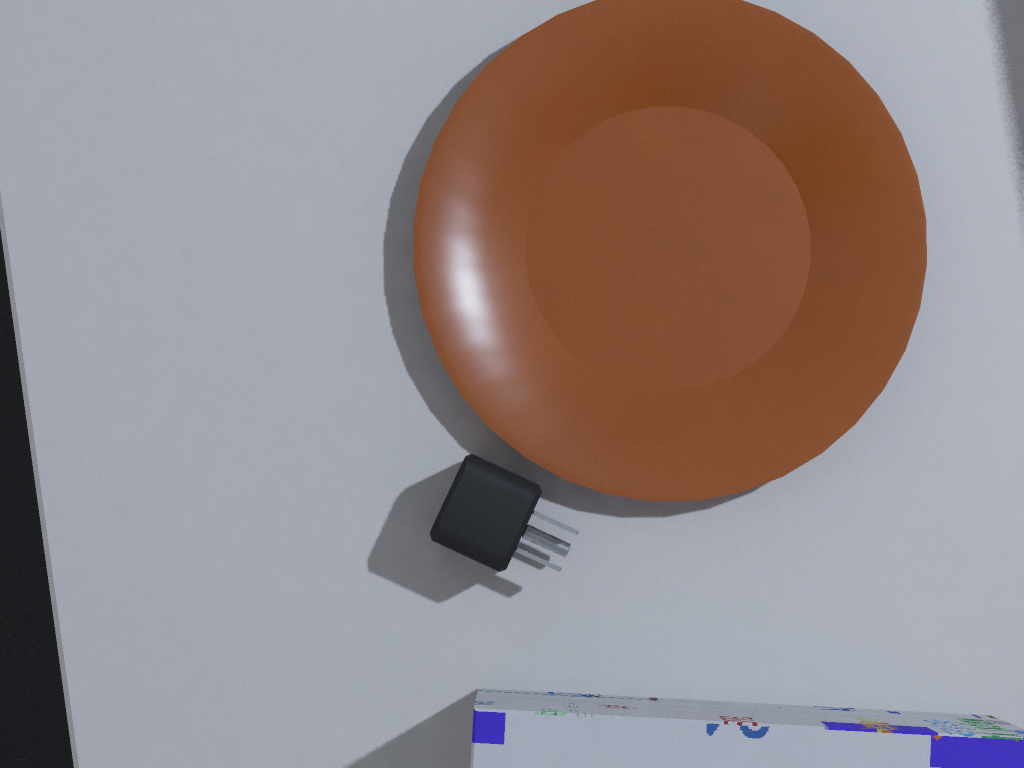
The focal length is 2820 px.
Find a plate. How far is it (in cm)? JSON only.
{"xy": [670, 246], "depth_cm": 90.8}
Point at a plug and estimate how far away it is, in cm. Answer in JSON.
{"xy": [493, 516], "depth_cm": 87.2}
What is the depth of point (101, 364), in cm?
91.1
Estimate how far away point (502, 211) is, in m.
0.905
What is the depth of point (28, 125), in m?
0.914
